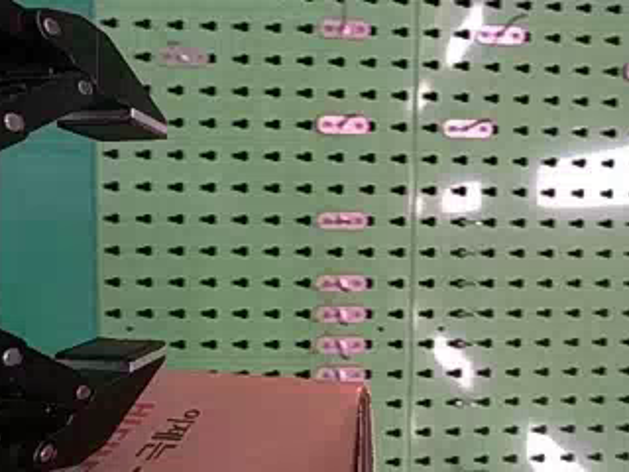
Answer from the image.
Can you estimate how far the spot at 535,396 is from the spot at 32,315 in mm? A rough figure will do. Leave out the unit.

818

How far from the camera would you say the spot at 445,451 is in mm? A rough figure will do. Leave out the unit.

698

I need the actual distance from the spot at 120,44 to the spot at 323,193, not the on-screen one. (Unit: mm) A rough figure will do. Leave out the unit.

379

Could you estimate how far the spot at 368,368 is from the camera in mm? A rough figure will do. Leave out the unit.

696

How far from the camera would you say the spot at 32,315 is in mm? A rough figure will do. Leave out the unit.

678

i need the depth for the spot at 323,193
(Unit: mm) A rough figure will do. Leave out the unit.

665

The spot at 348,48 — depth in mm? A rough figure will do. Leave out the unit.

650

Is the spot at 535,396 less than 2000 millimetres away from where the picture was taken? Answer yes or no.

yes

